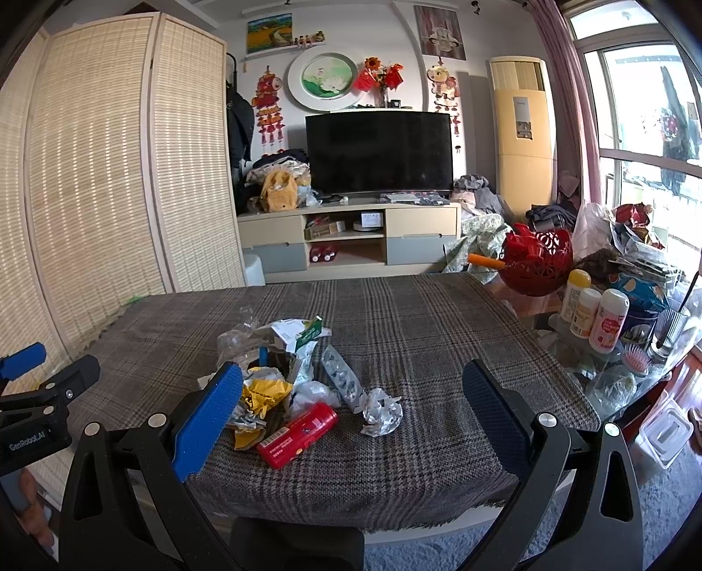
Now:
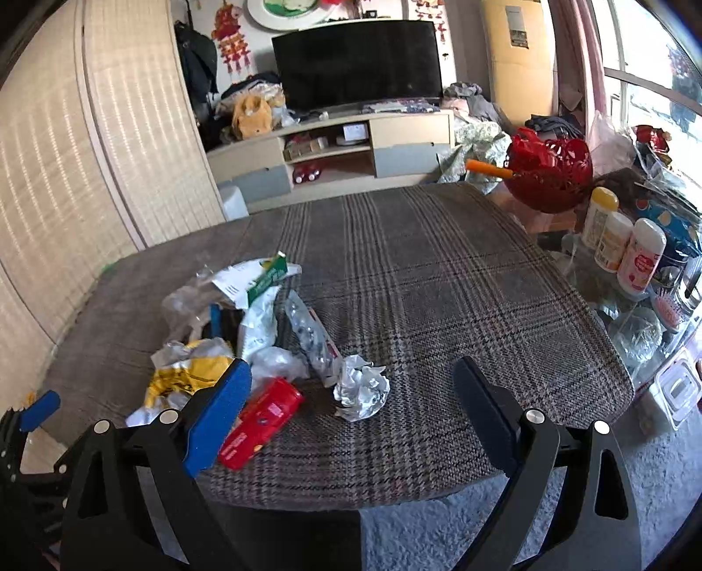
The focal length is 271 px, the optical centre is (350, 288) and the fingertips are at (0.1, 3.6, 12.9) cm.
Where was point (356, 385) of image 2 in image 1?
[379, 409]
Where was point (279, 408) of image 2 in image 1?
[320, 422]
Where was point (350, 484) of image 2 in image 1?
[372, 480]
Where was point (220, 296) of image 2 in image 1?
[267, 342]
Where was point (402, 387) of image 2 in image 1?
[411, 416]
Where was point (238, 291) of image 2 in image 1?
[290, 338]
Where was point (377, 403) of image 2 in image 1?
[393, 423]
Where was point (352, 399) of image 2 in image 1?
[376, 418]
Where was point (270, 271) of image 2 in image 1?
[311, 329]
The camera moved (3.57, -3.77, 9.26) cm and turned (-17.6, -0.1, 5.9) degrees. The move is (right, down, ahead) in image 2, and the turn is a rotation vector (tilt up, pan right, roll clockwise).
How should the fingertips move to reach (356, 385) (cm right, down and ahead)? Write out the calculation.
Match in image 1: (379, 409)
Lens distortion: too large to triangulate
Estimated depth ~ 20.0 cm
Right of the camera ~ 0.5 cm
Down from the camera ~ 7.4 cm
Offset = (right, down, depth) - fingertips = (0.5, 7.4, 20.0) - (0.1, 3.6, 12.9) = (0.4, 3.8, 7.1) cm
Between the fingers? no
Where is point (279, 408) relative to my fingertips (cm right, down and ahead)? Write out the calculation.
Match in image 1: (320, 422)
Lens distortion: small
With the camera's turn undone = (320, 422) rotated by (17.6, 0.1, -5.9) degrees = (332, 332)
Disparity in y = 332 - 408 = -76 px
Pixels from centre = 332 - 288 = 44 px
Depth = (focal length * move down - pixels from centre * move ahead) / disparity = (271 * (-3.77) - 44 * 9.26) / (-76) = (-1021.67 - 407.44) / (-76) = -1429.11 / (-76) = 18.8 cm
Right of the camera ~ -5.4 cm
Down from the camera ~ 9.2 cm
Offset = (right, down, depth) - fingertips = (-5.4, 9.2, 18.8) - (0.1, 3.6, 12.9) = (-5.5, 5.6, 5.9) cm
Between the fingers? no
